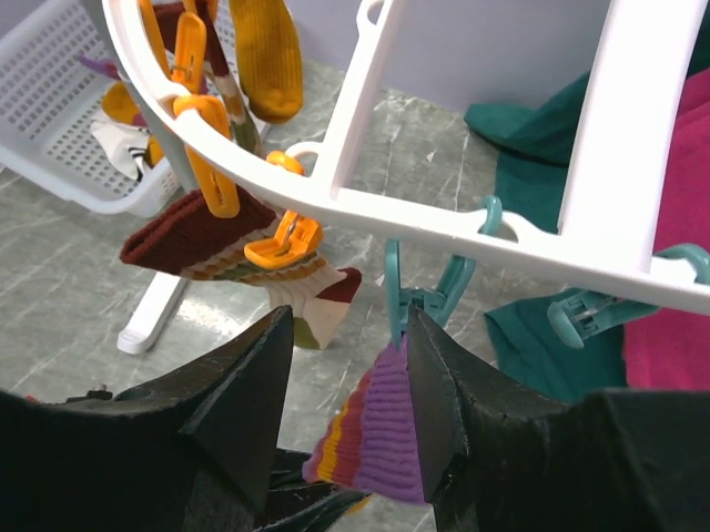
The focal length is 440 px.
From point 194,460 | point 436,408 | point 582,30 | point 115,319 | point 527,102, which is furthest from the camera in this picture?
point 527,102

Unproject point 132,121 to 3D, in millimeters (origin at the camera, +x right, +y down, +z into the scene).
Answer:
(-297, -184, 558)

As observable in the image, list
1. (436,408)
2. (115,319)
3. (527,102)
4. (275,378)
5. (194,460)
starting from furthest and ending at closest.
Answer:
(527,102) > (115,319) > (275,378) > (436,408) > (194,460)

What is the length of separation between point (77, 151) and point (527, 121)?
1.890ft

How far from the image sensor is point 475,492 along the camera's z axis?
0.212 ft

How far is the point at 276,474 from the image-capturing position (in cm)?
22.1

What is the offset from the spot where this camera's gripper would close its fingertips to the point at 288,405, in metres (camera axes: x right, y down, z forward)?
(-0.077, 0.138, 0.333)

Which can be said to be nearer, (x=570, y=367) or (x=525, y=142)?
(x=570, y=367)

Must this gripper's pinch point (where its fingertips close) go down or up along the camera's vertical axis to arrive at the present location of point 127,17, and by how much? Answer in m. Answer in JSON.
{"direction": "up", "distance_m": 0.107}

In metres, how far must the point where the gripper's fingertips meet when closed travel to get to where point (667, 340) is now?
0.340

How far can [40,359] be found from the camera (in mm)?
483

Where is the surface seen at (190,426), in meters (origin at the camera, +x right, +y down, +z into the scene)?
(-0.026, 0.024, 0.064)

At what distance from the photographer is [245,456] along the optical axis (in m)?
0.093

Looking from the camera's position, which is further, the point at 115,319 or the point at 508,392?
the point at 115,319

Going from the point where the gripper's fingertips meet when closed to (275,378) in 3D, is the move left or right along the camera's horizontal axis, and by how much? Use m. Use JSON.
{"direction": "left", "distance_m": 0.019}

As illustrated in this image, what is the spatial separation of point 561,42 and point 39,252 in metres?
0.662

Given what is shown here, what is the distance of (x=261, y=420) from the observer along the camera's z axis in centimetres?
10.5

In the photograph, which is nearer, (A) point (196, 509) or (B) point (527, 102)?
(A) point (196, 509)

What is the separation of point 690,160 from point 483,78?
30.1cm

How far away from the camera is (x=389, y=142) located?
0.610 metres

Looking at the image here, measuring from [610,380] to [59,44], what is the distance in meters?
0.783

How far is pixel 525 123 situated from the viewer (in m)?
0.520

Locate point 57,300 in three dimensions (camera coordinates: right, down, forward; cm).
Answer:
(-35.9, 4.4, 50.6)

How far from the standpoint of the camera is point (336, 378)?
495 mm

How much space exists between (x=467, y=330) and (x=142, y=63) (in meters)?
0.449

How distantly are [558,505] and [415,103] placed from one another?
65.2 centimetres

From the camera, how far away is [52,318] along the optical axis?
0.499 meters
